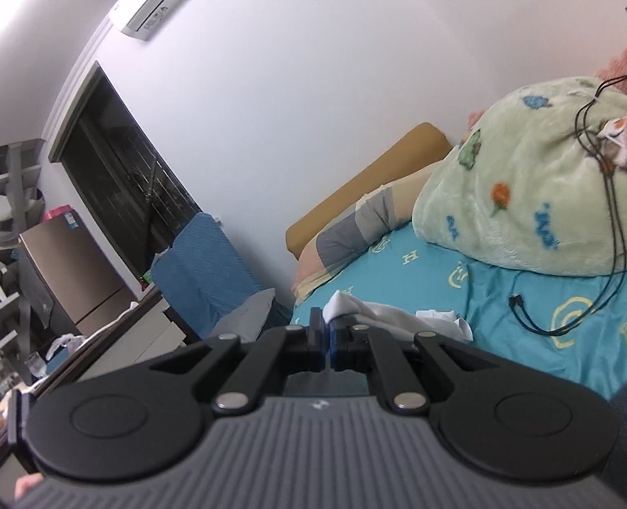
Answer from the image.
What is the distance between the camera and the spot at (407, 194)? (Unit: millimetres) About 905 mm.
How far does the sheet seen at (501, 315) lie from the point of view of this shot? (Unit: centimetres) About 38.1 cm.
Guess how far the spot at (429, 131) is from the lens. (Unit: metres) About 1.139 m.
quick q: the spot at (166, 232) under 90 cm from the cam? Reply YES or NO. NO.
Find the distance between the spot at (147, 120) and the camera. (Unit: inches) About 56.3 in.
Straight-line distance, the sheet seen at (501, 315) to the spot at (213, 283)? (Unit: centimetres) About 135.9 cm.
